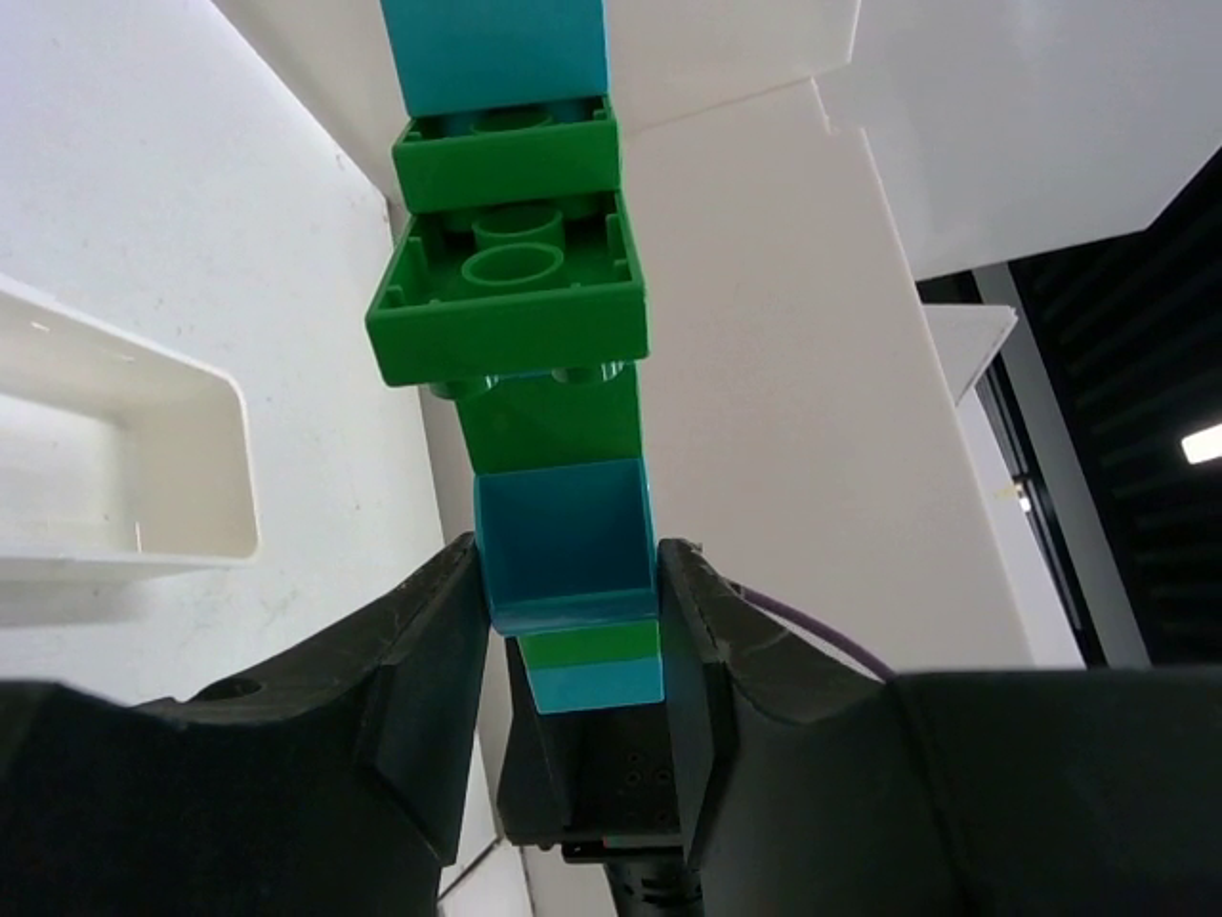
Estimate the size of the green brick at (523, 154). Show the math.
Real span: about 3.3 cm
Opposite edges: (397, 169), (617, 143)
Span in pixels = sqrt((617 - 397)^2 + (169 - 143)^2) = 222 px
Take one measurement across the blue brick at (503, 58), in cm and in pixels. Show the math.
Real span: about 3.2 cm
Opposite edges: (396, 58), (606, 58)
Span in pixels = 606 - 396 = 210 px
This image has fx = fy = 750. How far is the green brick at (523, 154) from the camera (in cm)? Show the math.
Distance = focal length * real span / span in pixels = 750 * 3.3 / 222 = 11.1 cm
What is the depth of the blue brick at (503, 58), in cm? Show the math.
Distance = focal length * real span / span in pixels = 750 * 3.2 / 210 = 11.4 cm
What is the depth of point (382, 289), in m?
0.10
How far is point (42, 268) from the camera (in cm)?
34.7
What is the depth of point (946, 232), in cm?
132.7
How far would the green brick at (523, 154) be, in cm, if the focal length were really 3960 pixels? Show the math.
Distance = focal length * real span / span in pixels = 3960 * 3.3 / 222 = 58.9 cm
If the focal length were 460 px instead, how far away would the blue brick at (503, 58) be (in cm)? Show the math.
Distance = focal length * real span / span in pixels = 460 * 3.2 / 210 = 7.0 cm
